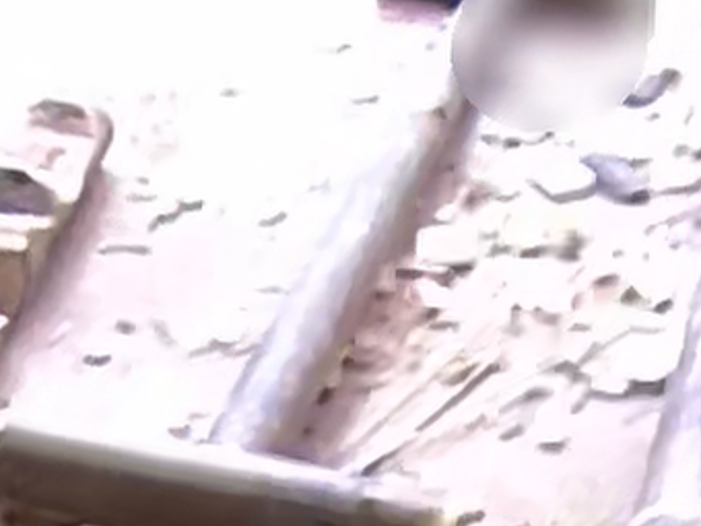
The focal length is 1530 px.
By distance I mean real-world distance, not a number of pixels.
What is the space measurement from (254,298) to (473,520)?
0.249m

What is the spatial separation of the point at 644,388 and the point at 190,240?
335 millimetres

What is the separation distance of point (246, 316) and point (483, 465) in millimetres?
194

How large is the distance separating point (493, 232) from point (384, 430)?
231 mm

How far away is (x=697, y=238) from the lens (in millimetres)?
1114

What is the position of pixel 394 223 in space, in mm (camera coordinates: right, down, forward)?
(32, -28, 1111)

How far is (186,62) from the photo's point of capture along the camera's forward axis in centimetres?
131.1

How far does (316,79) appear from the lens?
1.264 meters

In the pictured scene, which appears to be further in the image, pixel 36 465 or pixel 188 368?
pixel 188 368

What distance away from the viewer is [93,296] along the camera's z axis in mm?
1012

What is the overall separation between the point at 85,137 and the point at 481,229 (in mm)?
291

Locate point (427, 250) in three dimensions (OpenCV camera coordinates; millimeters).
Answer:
(55, -9, 1079)

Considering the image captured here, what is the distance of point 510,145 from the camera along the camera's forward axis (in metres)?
1.192

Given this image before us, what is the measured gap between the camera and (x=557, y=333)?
100.8 centimetres

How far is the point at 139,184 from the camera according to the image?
44.49 inches

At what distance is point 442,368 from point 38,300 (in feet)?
0.852

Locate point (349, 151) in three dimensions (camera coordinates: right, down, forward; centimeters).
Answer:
(-0.1, -8.5, 117.5)

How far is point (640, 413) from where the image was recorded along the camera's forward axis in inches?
37.73

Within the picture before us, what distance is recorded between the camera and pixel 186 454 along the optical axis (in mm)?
820

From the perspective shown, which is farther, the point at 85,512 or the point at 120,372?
the point at 120,372
